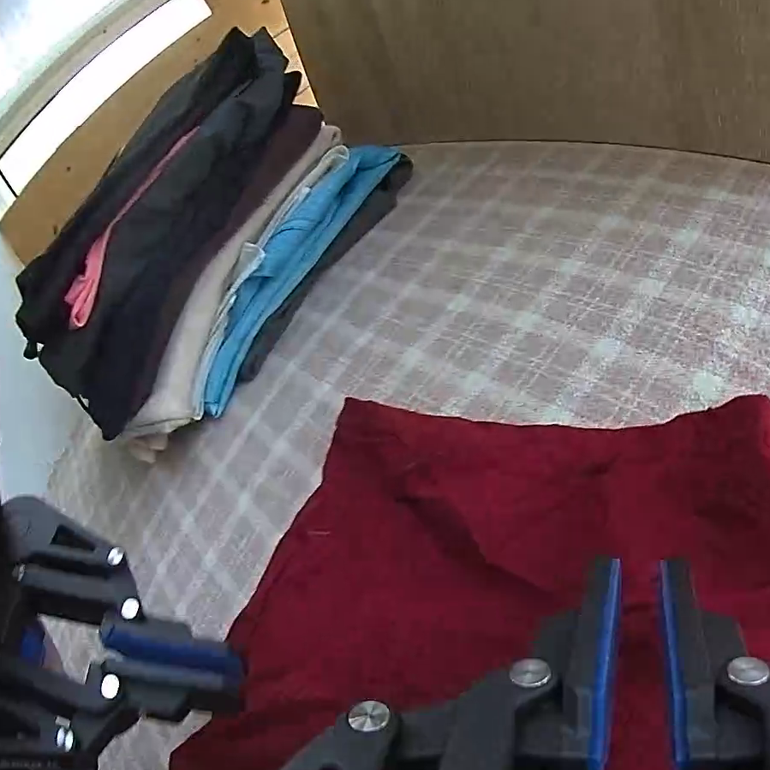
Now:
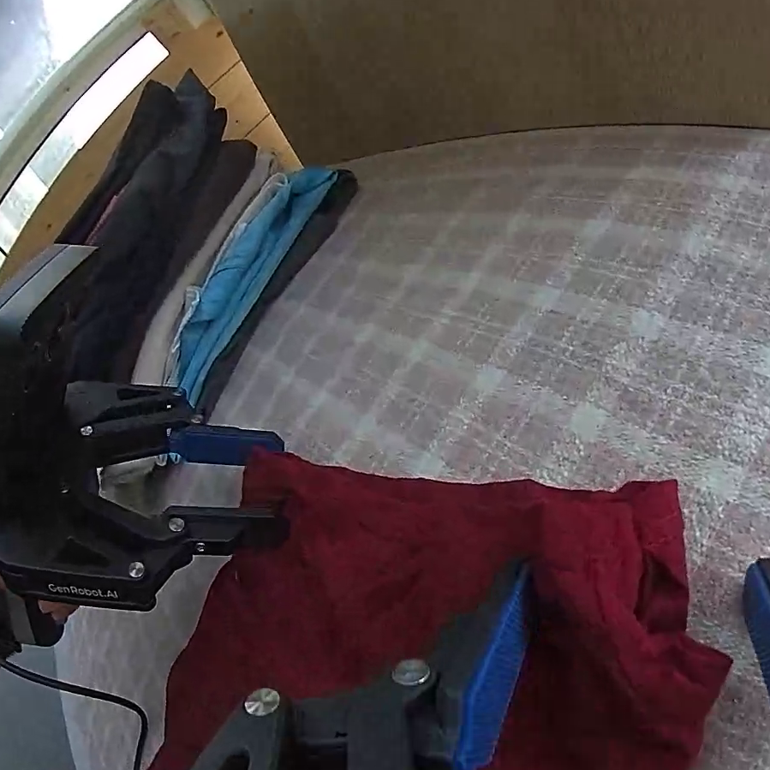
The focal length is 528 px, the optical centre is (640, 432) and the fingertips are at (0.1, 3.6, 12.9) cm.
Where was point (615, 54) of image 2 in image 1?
[701, 88]
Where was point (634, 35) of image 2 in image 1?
[721, 74]
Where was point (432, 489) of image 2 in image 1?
[565, 434]
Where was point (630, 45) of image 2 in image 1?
[716, 82]
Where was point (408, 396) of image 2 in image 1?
[523, 359]
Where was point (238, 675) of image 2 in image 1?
[326, 611]
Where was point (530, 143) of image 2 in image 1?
[607, 154]
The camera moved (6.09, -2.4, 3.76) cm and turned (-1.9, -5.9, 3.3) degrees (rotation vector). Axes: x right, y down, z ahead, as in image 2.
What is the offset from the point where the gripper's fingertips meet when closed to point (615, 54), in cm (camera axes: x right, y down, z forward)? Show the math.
Match in image 1: (701, 88)
Lens distortion: too large to triangulate
Depth by eye ≈ 20.5 cm
Right of the camera ≈ -1.2 cm
Down from the camera ≈ -18.2 cm
From the fingertips = (right, down, depth) - fingertips = (-1.2, -18.2, 20.5) - (0.1, 3.6, 12.9) = (-1.3, -21.8, 7.6) cm
If I closed now, would that point be between the fingertips? no
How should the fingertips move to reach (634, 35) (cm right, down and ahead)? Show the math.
Match in image 1: (721, 74)
Lens distortion: too large to triangulate
Depth by eye ≈ 19.3 cm
Right of the camera ≈ -0.3 cm
Down from the camera ≈ -18.4 cm
From the fingertips = (right, down, depth) - fingertips = (-0.3, -18.4, 19.3) - (0.1, 3.6, 12.9) = (-0.4, -22.0, 6.4) cm
If I closed now, would that point be between the fingertips? no
